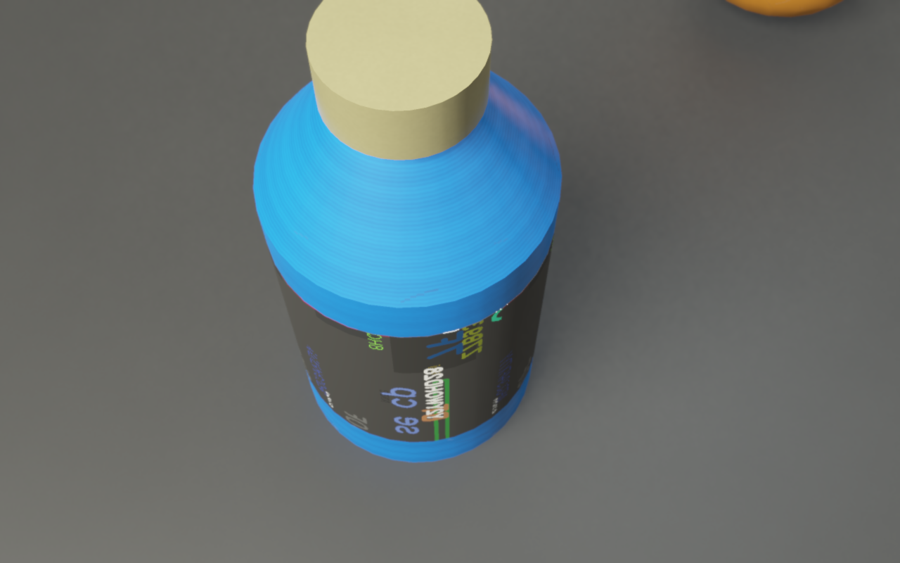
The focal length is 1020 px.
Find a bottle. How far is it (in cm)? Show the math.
Position in the image: (410, 225)
Opposite edges: (264, 231), (554, 231)
Size in the image = 554 - 264 = 290 px
True size ≈ 5.5 cm
Depth = focal length * true size / size in the image = 1020 * 5.5 / 290 = 19.3 cm
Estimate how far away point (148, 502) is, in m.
0.25
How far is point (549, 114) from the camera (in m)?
0.31
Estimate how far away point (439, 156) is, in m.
0.17
